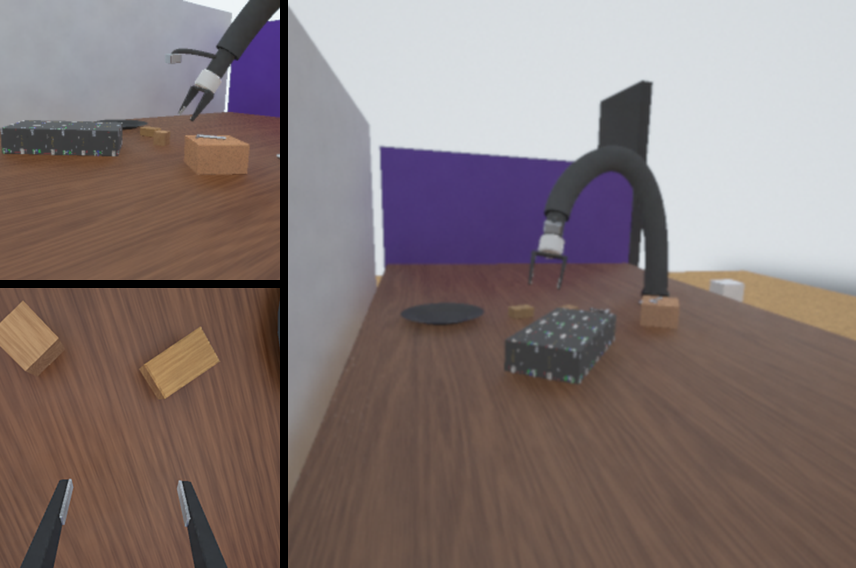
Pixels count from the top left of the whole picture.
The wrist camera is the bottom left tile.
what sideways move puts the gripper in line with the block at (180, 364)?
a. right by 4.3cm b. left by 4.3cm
a
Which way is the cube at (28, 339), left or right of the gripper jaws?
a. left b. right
a
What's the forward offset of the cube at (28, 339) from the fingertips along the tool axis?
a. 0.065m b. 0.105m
a
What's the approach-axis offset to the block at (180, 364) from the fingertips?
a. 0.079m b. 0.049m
a
